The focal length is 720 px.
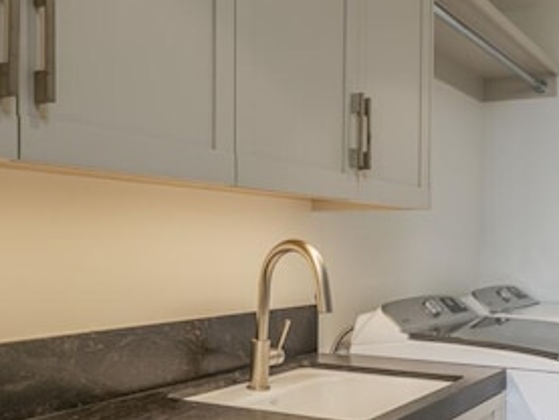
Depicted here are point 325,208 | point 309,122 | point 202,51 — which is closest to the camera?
point 202,51

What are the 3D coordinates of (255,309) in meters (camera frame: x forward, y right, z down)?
(2.01, -0.06, 0.28)

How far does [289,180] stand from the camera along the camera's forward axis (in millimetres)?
1569

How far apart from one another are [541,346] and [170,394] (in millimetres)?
1068

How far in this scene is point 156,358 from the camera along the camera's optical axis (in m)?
1.66

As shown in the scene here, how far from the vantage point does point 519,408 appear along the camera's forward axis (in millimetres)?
1947

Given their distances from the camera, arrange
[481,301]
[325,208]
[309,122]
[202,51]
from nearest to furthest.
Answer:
1. [202,51]
2. [309,122]
3. [325,208]
4. [481,301]

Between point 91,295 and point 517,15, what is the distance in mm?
2760

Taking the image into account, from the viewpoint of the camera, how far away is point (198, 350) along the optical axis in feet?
5.86

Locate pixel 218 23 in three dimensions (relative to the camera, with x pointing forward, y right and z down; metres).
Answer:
(1.39, -0.11, -0.35)

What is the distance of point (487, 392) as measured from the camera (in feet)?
5.96

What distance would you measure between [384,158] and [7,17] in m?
1.13

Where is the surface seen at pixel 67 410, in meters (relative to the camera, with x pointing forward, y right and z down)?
(1.45, -0.41, 0.40)

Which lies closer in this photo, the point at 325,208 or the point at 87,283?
the point at 87,283

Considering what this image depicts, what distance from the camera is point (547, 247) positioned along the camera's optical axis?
335cm

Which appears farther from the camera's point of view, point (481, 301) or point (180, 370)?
point (481, 301)

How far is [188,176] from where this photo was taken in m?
1.32

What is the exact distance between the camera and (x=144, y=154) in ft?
4.05

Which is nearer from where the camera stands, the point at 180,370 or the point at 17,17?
the point at 17,17

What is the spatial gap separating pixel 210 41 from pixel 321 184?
0.46m

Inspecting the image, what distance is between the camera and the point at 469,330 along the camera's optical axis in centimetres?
230

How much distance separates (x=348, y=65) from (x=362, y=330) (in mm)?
886

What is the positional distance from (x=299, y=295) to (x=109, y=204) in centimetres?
79
